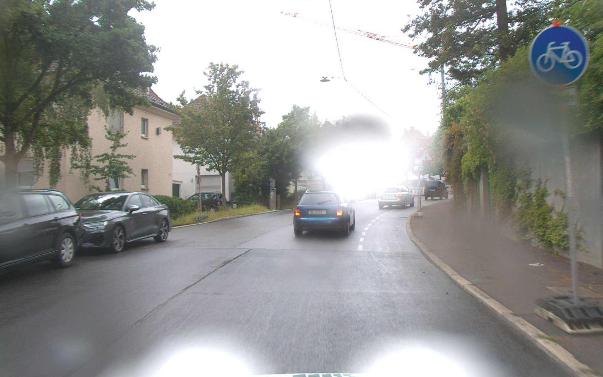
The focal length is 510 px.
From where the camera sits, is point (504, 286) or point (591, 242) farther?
point (591, 242)

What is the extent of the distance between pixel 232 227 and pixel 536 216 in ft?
37.9

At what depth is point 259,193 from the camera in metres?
42.0

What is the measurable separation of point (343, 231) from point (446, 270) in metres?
6.29

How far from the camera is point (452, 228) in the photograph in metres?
17.5

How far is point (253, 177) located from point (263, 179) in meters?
2.82

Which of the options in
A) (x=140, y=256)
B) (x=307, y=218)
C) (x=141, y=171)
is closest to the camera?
(x=140, y=256)

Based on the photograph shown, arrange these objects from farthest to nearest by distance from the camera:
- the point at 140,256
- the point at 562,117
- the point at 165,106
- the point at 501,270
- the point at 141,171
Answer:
1. the point at 165,106
2. the point at 141,171
3. the point at 140,256
4. the point at 562,117
5. the point at 501,270

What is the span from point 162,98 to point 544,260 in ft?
93.6

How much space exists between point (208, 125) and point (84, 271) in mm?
20211

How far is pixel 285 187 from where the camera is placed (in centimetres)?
4675

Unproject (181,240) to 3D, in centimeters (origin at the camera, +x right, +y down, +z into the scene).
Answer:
(-368, 154, 1488)

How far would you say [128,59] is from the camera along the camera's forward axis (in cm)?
1268

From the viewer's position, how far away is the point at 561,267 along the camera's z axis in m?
8.63

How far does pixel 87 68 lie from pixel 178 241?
5.13 meters

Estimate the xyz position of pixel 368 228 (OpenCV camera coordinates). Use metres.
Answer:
(2.24, 1.49, 18.30)

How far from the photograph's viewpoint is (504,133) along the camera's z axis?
1160 centimetres

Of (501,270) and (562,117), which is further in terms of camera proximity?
(562,117)

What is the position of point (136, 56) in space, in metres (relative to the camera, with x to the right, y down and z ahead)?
(-4.28, -3.09, 12.75)

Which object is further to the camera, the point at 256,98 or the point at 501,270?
the point at 256,98

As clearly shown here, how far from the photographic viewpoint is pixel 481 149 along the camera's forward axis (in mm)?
13731

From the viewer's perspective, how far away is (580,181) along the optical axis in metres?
9.40

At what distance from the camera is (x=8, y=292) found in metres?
7.45
